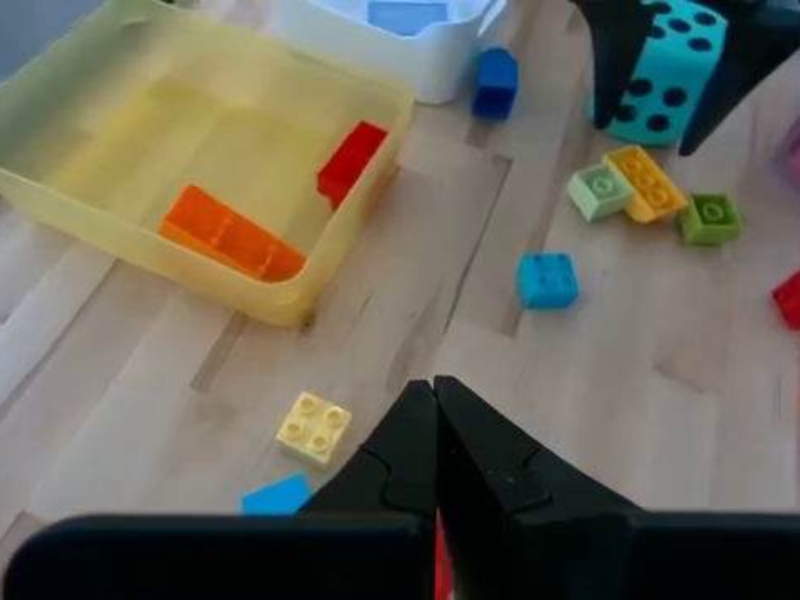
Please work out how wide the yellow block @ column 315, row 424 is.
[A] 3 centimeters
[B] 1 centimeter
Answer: A
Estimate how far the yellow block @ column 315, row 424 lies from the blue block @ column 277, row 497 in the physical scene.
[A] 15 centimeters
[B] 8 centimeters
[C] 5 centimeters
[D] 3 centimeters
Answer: C
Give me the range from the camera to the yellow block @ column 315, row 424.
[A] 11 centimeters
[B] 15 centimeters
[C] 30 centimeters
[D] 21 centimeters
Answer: C
